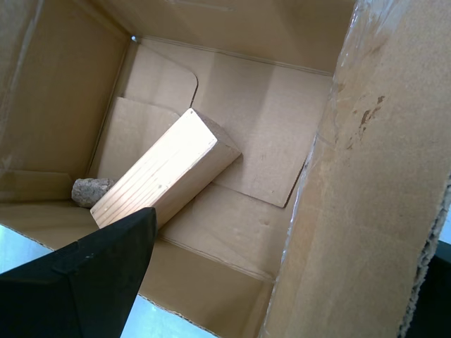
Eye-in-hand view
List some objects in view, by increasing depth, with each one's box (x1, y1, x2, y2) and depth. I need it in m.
- wooden block: [91, 108, 240, 228]; 0.199 m
- wooden block: [0, 170, 73, 202]; 0.227 m

